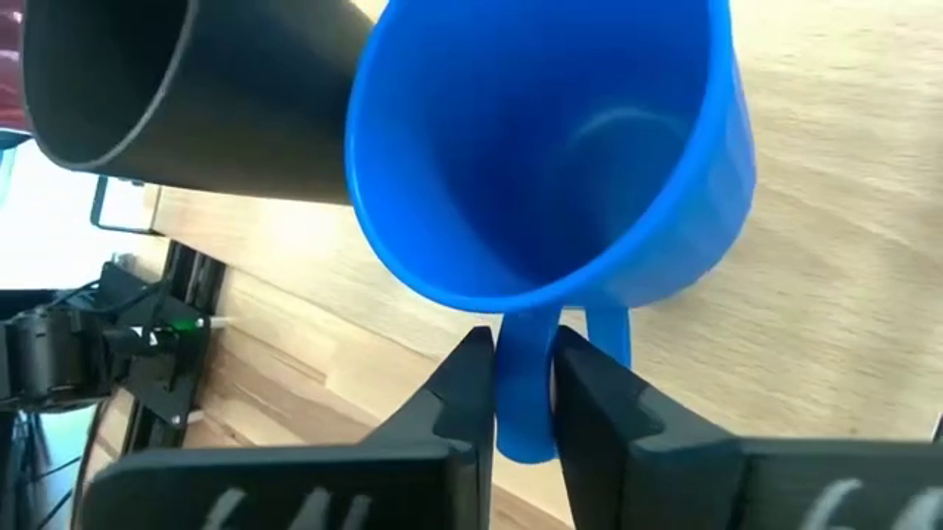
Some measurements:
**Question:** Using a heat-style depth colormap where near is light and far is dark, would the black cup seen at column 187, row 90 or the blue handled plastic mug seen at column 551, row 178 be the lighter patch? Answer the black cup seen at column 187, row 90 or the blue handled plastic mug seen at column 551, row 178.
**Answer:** the black cup

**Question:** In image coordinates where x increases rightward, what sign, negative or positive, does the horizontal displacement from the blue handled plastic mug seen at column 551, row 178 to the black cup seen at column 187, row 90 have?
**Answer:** negative

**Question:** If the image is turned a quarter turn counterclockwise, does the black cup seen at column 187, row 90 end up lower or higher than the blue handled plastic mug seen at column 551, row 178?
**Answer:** lower

